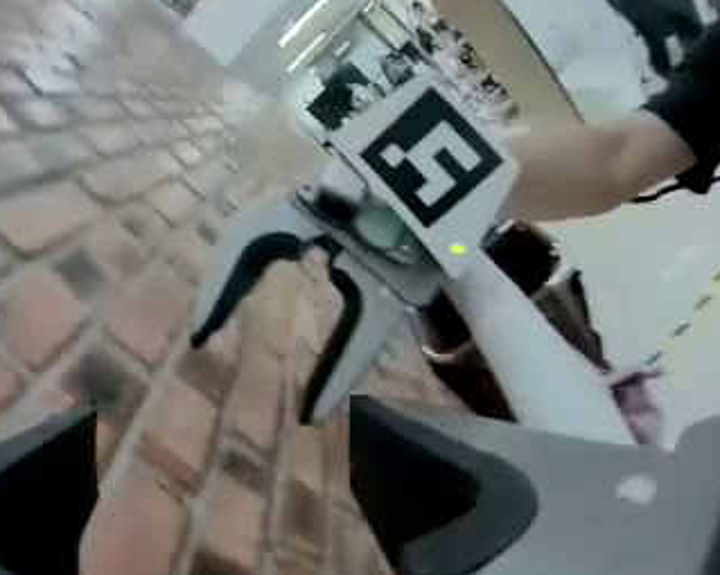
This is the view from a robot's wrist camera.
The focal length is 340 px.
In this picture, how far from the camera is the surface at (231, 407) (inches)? About 10.1 inches from the camera.
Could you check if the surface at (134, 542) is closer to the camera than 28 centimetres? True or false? true
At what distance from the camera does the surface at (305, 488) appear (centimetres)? Depth: 27.5 centimetres.
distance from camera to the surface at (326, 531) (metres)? Looks like 0.263 metres.
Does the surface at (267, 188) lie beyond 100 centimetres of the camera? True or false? false
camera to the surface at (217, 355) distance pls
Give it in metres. 0.281 metres or so.
